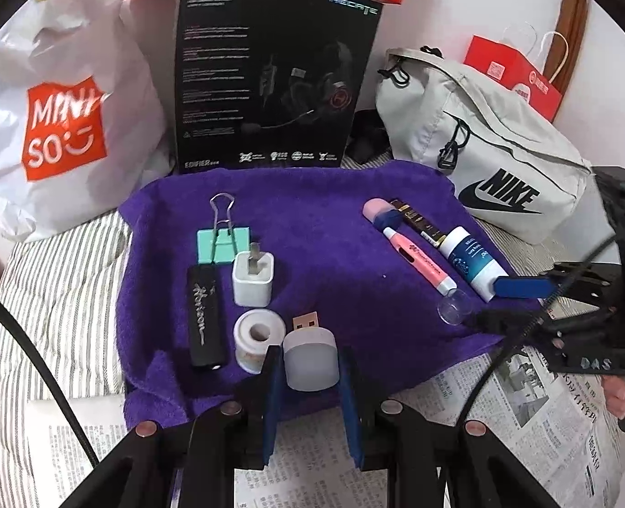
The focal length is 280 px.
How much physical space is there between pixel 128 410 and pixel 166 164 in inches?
10.61

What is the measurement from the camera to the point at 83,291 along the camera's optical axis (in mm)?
175

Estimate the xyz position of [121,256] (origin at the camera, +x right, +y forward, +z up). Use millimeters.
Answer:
(-171, 209, 2)

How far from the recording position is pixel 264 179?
0.855 ft

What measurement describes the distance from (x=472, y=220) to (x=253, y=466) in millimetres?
314

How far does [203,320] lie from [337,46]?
29.4 cm

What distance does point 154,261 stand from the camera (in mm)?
185

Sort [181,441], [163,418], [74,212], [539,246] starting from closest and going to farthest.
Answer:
[181,441] → [163,418] → [74,212] → [539,246]

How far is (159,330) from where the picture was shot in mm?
155

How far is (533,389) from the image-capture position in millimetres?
178

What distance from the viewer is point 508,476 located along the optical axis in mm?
39

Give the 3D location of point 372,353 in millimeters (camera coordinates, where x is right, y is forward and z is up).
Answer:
(42, 183, -68)

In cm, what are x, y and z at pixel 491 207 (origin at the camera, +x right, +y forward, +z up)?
(24.6, 32.7, 7.0)

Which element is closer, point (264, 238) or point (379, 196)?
point (264, 238)

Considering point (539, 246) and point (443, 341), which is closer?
point (443, 341)

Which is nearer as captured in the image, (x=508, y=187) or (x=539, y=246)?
(x=508, y=187)

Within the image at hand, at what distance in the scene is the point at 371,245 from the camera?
260 millimetres

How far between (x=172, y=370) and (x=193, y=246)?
0.12m

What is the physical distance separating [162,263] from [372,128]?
1.175ft

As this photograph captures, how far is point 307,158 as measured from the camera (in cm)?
34.2

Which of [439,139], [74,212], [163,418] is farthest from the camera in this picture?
[439,139]

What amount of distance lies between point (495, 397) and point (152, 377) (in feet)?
0.81

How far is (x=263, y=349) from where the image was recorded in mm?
142
